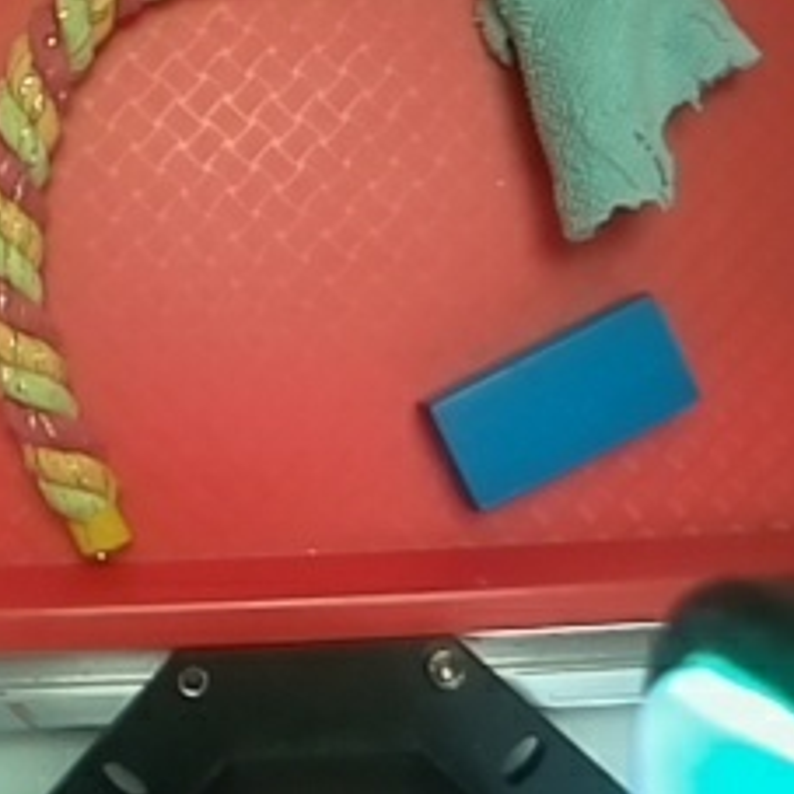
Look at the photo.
In real life, the blue block @ (x=568, y=397) is about 63mm long.
Looking through the camera, the blue block @ (x=568, y=397) is about 273mm away.
The physical width of the blue block @ (x=568, y=397) comes out to 30mm.
